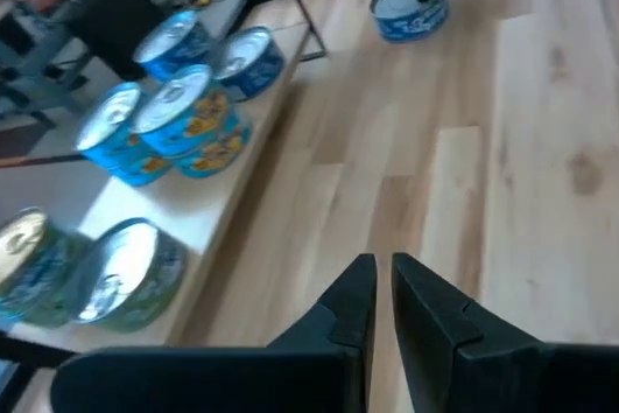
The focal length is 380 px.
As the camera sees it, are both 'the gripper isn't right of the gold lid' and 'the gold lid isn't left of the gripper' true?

no

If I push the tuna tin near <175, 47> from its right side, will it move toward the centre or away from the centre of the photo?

away from the centre

